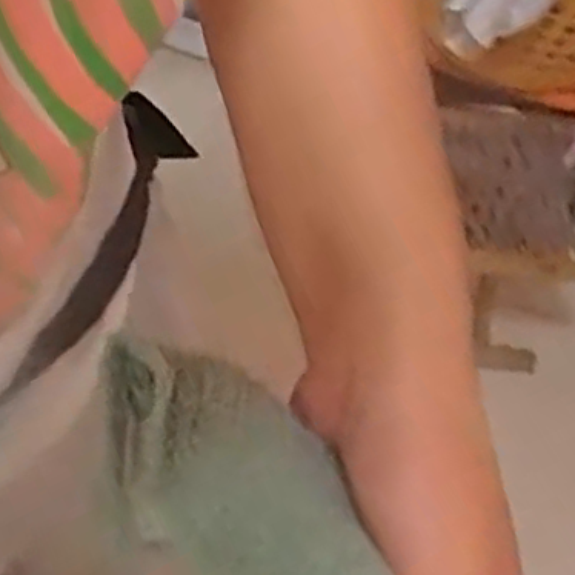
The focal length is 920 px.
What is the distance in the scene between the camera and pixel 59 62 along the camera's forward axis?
0.746 ft

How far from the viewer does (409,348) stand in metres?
0.28

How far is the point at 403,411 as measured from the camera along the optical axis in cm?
28.0

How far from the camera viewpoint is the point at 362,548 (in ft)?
0.85

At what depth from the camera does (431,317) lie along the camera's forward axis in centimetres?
28.6

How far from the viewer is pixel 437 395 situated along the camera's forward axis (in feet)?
0.92

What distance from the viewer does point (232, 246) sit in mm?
565

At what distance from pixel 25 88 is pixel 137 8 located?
0.04 metres

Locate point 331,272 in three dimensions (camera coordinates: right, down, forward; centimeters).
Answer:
(1.3, -0.5, 30.2)

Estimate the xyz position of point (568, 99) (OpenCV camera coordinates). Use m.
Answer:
(0.419, -0.289, 1.449)

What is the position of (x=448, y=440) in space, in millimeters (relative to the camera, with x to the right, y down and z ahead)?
(43, 41, 275)

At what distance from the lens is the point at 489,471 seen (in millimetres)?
282

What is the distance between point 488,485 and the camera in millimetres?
280
